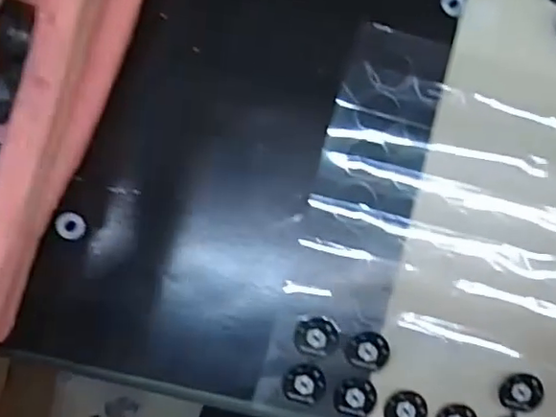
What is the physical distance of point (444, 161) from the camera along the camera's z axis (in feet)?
1.139

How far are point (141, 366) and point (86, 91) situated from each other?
15.4 centimetres

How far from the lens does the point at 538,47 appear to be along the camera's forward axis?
351mm

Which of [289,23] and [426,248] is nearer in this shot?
[426,248]

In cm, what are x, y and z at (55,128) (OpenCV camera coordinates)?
(-10.9, -3.9, 32.9)

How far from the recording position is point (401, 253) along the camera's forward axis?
1.112 ft

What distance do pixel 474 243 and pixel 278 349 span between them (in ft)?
0.417

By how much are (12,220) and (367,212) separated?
0.589 ft

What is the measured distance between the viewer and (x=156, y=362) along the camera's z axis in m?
0.351

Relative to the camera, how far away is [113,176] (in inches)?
14.40

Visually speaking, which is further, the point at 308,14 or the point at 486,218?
the point at 308,14

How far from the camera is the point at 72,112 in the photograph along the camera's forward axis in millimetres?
342

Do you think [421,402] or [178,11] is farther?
[178,11]

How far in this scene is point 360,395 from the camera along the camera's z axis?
32.3cm

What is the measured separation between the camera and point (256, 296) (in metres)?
0.340

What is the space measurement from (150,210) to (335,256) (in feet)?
0.366

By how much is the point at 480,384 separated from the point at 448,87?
17.4cm

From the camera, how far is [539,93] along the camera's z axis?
348 mm

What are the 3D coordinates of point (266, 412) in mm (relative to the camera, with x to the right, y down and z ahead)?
(-6, 113, 330)

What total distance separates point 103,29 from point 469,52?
0.207 meters

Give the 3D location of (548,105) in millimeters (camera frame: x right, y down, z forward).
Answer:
(163, -63, 345)
